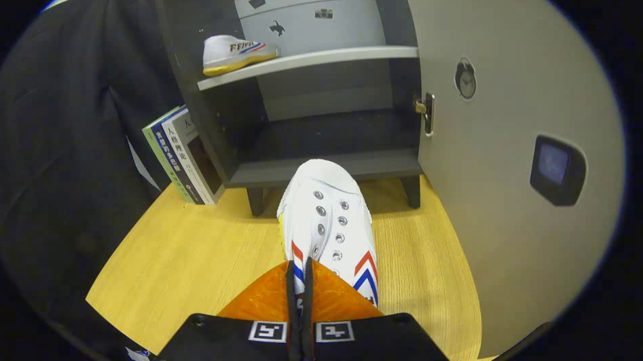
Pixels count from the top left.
[request] Compute the depth of the light wooden tabletop at [190, 260] in camera coordinates. Tell me briefly.
[reply] Maybe 13.9 in.
[request] The open shoe cabinet at [298, 125] is less than 14 in from camera, true? Return a boolean.
[reply] false
[request] i need the depth for the spot at [486, 216]
Tell me briefly.
[reply] The spot at [486, 216] sits about 6.9 in away.
[request] How much distance separates the camera from the small dark knob at [430, 115]? Tell me briefly.
[reply] About 9.9 in from the camera.
[request] What's the depth of the spot at [396, 290] in this frame? Tell me briefly.
[reply] Depth: 10.8 in.
[request] I'm checking: the spot at [443, 254] further than 20 in from the camera? Return a boolean.
[reply] false
[request] Tell me the distance from the viewpoint to the spot at [372, 186]. Tell me briefly.
[reply] About 18.2 in from the camera.
